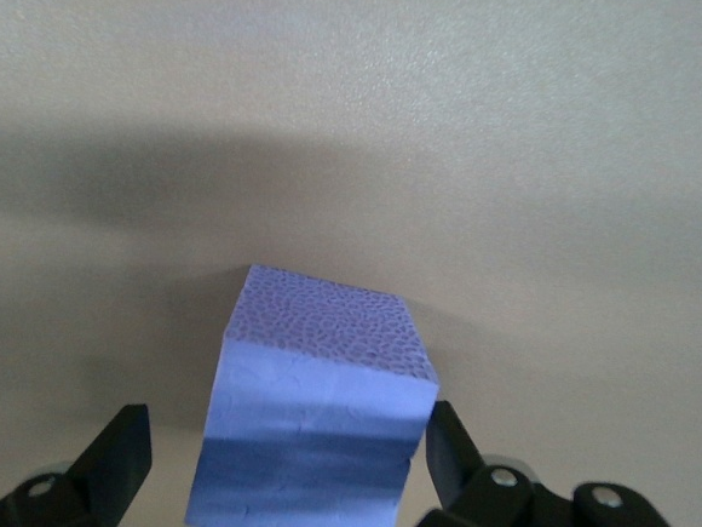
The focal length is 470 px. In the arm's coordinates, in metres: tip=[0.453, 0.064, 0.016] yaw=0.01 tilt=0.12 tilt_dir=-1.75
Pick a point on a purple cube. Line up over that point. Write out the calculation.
Purple cube: at (317, 418)
Going straight down, the gripper lands at: (289, 408)
Offset right in the image ~ 0.011 m
Offset up in the image ~ 0.022 m (as if seen from straight overhead; perspective puts the point's pixel below the landing spot)
Image right, in the arm's axes = (cos(yaw), sin(yaw)) = (cos(0.01), sin(0.01)) = (1.000, 0.010)
Image up, in the arm's axes = (-sin(yaw), cos(yaw)) = (-0.010, 1.000)
Move = offset right * image right + offset up * image up = 0.011 * (1.000, 0.010) + 0.022 * (-0.010, 1.000) = (0.011, 0.022) m
New position = tip + move = (0.453, 0.064) + (0.011, 0.022) = (0.464, 0.086) m
Distance to move = sqrt(0.011**2 + 0.022**2) = 0.025 m
Lined up before moving (within 0.02 m)? 0.025 >= 0.02, so no
